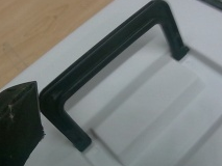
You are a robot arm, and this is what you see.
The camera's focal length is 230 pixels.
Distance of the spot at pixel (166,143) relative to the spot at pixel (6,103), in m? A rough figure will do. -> 0.10 metres
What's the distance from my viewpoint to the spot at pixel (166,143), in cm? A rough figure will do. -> 14 centimetres
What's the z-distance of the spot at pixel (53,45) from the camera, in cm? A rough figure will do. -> 24 centimetres
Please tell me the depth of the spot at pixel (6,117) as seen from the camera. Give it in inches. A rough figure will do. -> 3 inches
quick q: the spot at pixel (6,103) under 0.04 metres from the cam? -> no
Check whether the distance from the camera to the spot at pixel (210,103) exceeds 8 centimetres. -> yes
